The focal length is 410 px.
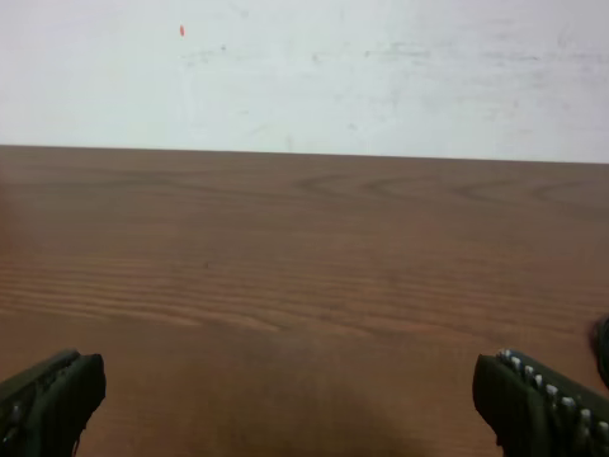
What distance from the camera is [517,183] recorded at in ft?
1.79

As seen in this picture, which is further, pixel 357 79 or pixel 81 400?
pixel 357 79

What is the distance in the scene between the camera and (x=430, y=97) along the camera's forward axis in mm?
563

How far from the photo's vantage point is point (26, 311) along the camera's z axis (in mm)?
332

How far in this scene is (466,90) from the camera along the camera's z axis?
55.6 centimetres

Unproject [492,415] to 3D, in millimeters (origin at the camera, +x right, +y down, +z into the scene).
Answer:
(40, 40, 88)

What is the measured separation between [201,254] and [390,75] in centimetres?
34.7

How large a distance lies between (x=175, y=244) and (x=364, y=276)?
0.19m

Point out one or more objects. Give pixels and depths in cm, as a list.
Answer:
- white wall [327, 64]: 54.6 cm

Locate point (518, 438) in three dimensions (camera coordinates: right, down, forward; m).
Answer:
(0.042, 0.041, 0.081)

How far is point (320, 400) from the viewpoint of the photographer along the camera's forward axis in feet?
0.89

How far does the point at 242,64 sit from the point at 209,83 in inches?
2.14

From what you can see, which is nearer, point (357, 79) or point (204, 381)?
point (204, 381)

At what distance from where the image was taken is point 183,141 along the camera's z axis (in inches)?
24.20

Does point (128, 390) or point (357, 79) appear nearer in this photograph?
point (128, 390)

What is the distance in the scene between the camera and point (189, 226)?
44.3 centimetres

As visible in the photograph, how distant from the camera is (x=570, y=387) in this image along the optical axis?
0.07 metres

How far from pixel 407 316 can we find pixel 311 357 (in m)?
0.09
